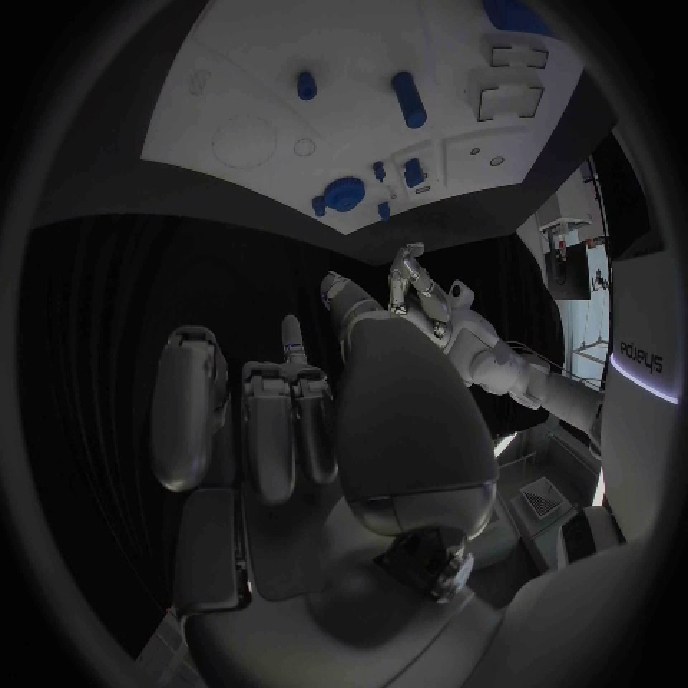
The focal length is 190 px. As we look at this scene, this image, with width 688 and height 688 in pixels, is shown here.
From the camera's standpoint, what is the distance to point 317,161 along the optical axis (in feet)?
0.613

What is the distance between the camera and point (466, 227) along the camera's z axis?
1.498 ft

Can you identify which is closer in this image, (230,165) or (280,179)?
(230,165)

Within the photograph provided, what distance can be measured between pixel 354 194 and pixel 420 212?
20.9 cm

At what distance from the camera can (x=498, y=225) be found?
438mm

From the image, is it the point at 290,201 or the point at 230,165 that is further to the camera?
the point at 290,201

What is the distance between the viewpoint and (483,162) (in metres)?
0.180

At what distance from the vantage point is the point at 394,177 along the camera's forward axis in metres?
0.236

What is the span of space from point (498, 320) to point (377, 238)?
1042mm

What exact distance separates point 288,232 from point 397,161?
241 mm

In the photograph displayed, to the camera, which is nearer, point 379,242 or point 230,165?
point 230,165

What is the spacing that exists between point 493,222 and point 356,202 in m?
0.470

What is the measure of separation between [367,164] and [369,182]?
4.1cm

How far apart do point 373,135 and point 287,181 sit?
115mm

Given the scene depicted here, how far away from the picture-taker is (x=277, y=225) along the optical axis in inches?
12.55

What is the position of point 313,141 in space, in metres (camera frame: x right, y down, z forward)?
(-0.027, -0.168, 0.157)

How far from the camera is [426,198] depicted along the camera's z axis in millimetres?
297

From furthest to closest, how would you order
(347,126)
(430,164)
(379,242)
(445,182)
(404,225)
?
(379,242)
(404,225)
(445,182)
(430,164)
(347,126)

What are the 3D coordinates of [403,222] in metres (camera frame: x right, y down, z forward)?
(0.154, -0.231, 0.413)

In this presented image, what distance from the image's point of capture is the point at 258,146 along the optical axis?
0.472 ft

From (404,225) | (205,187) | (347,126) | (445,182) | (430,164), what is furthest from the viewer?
(404,225)

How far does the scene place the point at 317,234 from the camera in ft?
1.319

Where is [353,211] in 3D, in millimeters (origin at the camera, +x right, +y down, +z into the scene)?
(26, -196, 325)
